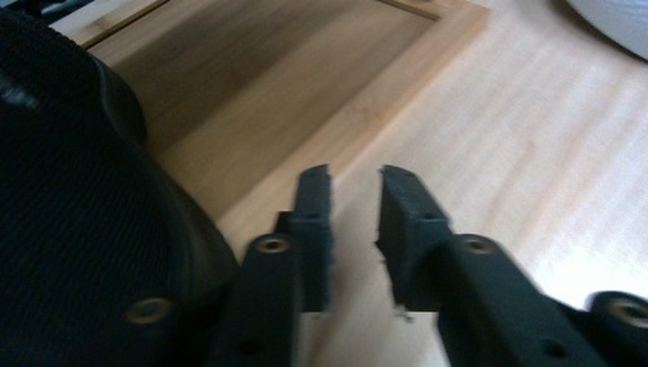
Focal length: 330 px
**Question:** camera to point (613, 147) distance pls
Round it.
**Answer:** Roughly 15 cm.

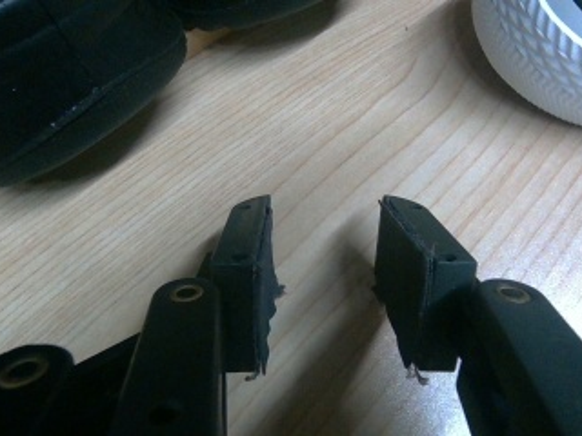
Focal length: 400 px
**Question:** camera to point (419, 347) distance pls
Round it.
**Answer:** Roughly 7 cm.

